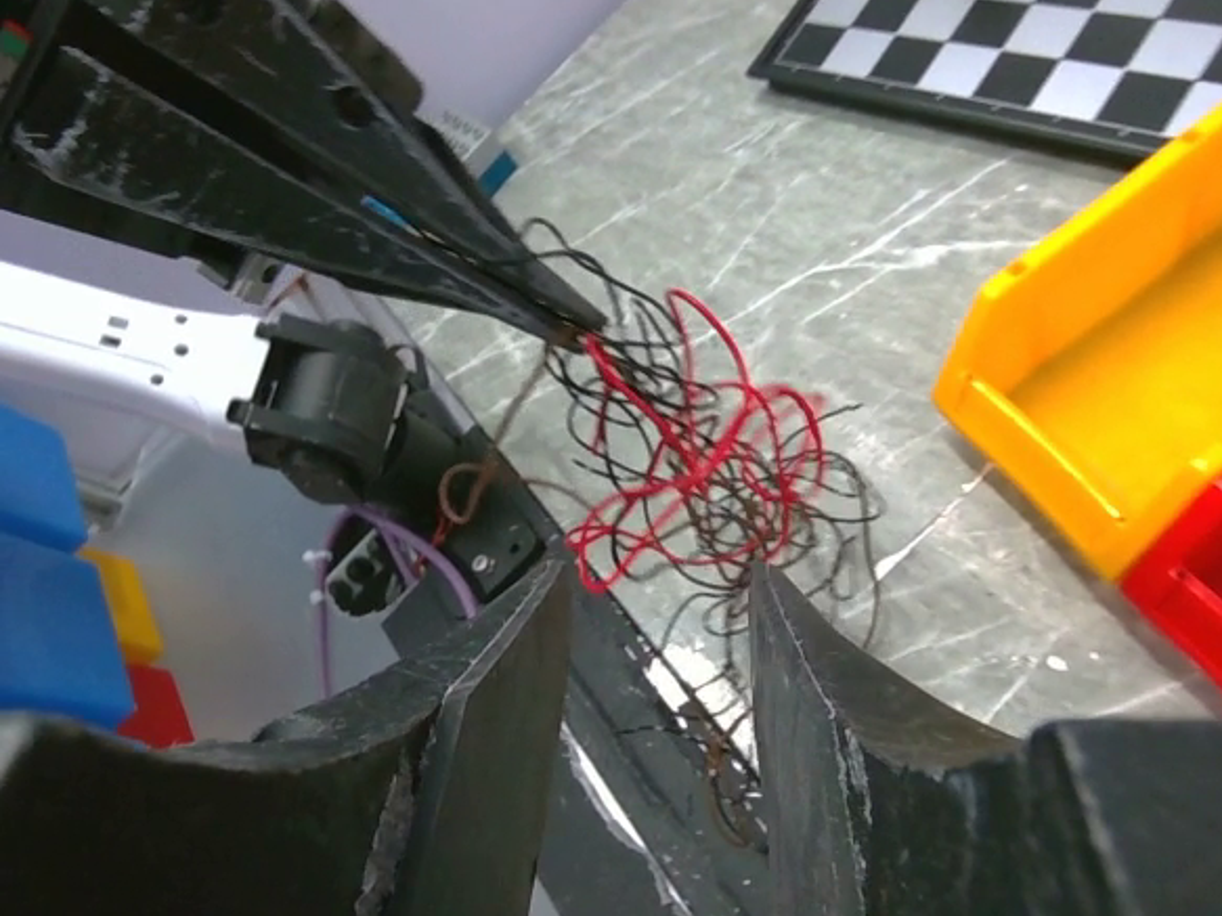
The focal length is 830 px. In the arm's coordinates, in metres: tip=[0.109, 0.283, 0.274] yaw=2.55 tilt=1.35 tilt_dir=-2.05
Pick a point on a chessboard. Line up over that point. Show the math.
Chessboard: pixel (1105, 66)
Going straight down, the gripper lands at: (936, 758)
Gap right in the picture ~ 0.136 m
Gap up in the picture ~ 0.348 m
Picture right, in the arm's axes = (cos(yaw), sin(yaw)) = (cos(2.55), sin(2.55)) = (-0.830, 0.558)
Picture up, in the arm's axes = (-sin(yaw), cos(yaw)) = (-0.558, -0.830)
Move = gap right * picture right + gap up * picture up = 0.136 * (-0.830, 0.558) + 0.348 * (-0.558, -0.830) = (-0.307, -0.213) m
Goal = tip + move = (0.109, 0.283) + (-0.307, -0.213) = (-0.198, 0.070) m
Length of the move = sqrt((-0.307)**2 + (-0.213)**2) = 0.374 m
Already lined up (within 0.02 m)? 0.374 >= 0.02, so no
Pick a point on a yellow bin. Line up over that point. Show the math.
Yellow bin: pixel (1166, 332)
Going straight down, the gripper lands at: (936, 758)
Gap right in the picture ~ 0.131 m
Gap up in the picture ~ 0.189 m
Picture right, in the arm's axes = (cos(yaw), sin(yaw)) = (cos(2.55), sin(2.55)) = (-0.830, 0.558)
Picture up, in the arm's axes = (-sin(yaw), cos(yaw)) = (-0.558, -0.830)
Move = gap right * picture right + gap up * picture up = 0.131 * (-0.830, 0.558) + 0.189 * (-0.558, -0.830) = (-0.214, -0.084) m
Goal = tip + move = (0.109, 0.283) + (-0.214, -0.084) = (-0.105, 0.199) m
Length of the move = sqrt((-0.214)**2 + (-0.084)**2) = 0.230 m
Already lined up (within 0.02 m)? 0.230 >= 0.02, so no
